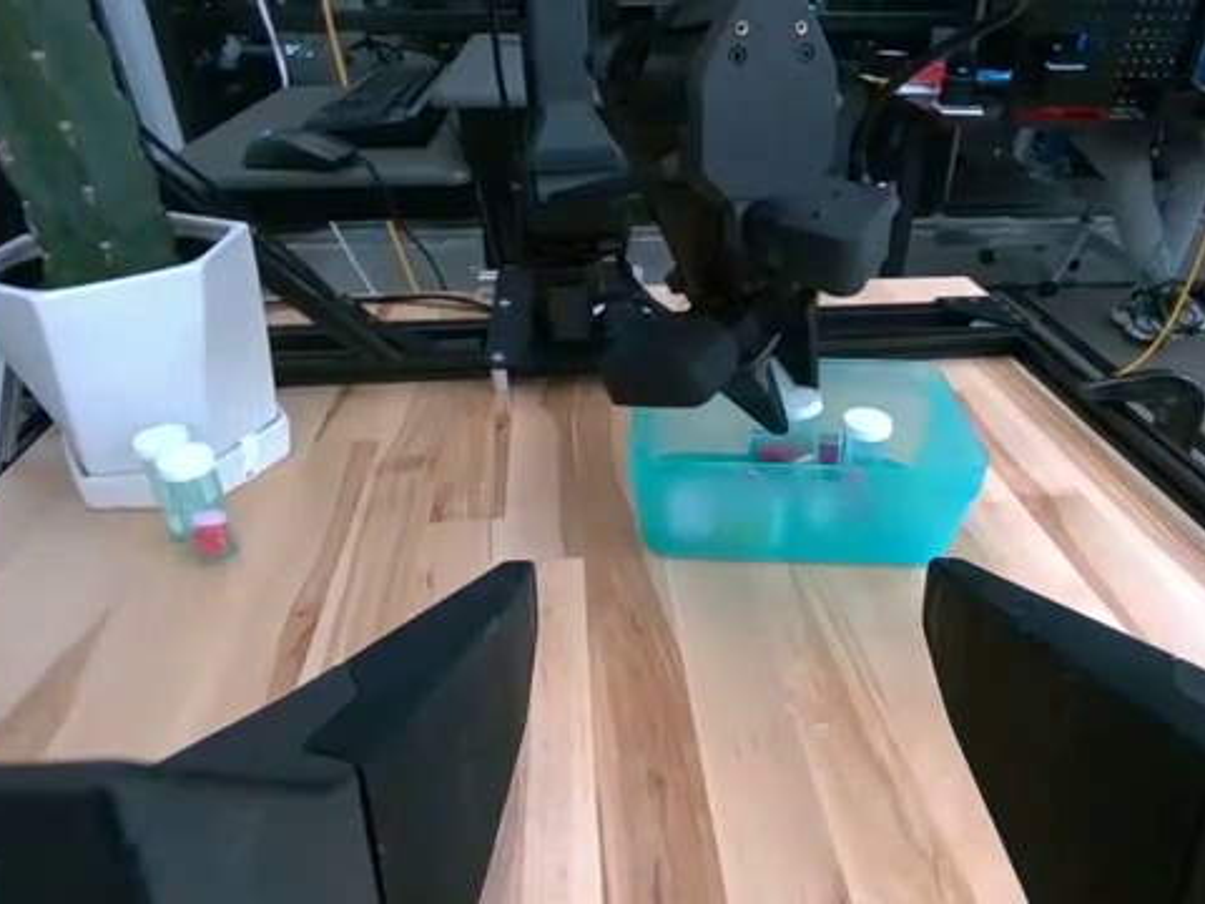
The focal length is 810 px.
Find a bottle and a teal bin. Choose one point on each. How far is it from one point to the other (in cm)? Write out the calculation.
Bottle: pixel (187, 465), depth ≈ 39.7 cm
Teal bin: pixel (867, 511), depth ≈ 41.4 cm
Offset in the image plane ≈ 34.0 cm
Depth offset = 41.4 - 39.7 = 1.7 cm
Distance = √(offset in the image plane² + depth offset²) = √(34.0² + 1.7²) = 34.0 cm
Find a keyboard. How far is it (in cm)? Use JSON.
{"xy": [382, 114], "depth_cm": 99.3}
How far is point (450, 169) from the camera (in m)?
0.904
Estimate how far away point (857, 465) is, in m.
0.443
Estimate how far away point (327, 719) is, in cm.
6.3
